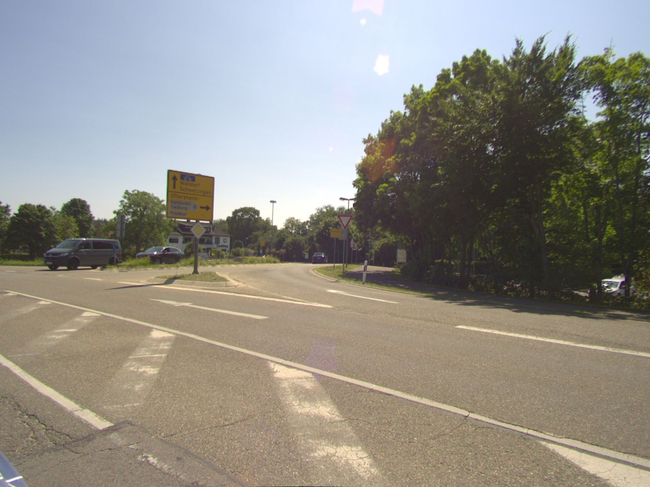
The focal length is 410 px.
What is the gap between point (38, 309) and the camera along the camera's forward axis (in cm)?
909

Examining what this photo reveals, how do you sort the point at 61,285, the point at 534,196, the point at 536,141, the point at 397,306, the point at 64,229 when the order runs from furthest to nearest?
the point at 64,229 → the point at 534,196 → the point at 536,141 → the point at 61,285 → the point at 397,306

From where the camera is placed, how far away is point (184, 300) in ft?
34.1

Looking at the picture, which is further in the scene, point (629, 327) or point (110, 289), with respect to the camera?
point (110, 289)

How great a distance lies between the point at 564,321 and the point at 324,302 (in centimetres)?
503

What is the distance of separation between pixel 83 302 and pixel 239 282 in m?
5.80

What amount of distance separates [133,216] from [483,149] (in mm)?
55987

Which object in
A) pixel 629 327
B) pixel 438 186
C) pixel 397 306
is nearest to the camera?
pixel 629 327

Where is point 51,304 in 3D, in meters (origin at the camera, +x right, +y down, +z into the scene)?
(-6.94, 1.49, 9.92)

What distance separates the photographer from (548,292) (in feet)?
64.5

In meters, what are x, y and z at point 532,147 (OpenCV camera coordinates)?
(8.21, -3.69, 16.55)

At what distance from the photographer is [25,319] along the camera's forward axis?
771cm

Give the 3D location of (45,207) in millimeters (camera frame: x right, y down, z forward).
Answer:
(-46356, -5837, 64733)

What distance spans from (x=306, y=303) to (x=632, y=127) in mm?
12151

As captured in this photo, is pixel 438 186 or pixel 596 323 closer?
pixel 596 323

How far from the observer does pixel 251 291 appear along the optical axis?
1211 centimetres

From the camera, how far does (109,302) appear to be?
10082 millimetres

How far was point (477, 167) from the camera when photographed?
57.1 feet

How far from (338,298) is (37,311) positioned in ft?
23.5

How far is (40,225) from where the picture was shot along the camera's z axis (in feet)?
210

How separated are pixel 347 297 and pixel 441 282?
13280mm

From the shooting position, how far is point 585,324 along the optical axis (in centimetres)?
799

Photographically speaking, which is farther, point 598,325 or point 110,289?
point 110,289
